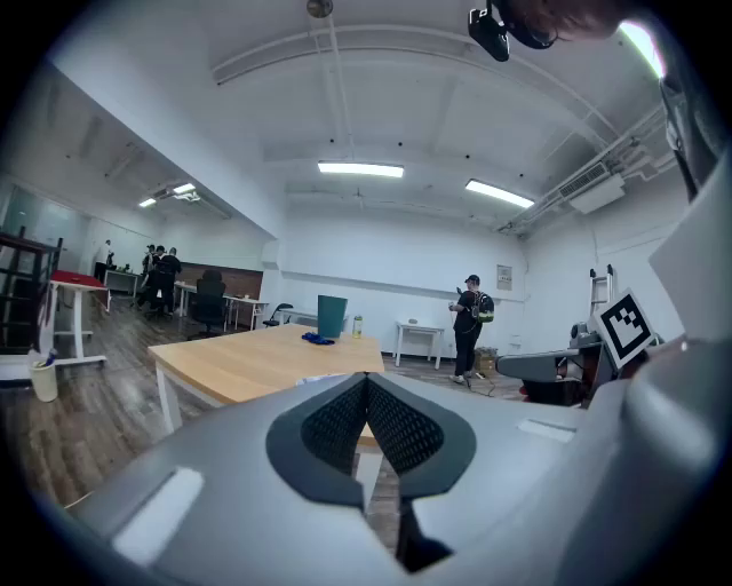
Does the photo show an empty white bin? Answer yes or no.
no
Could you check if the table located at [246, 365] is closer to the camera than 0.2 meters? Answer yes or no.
no
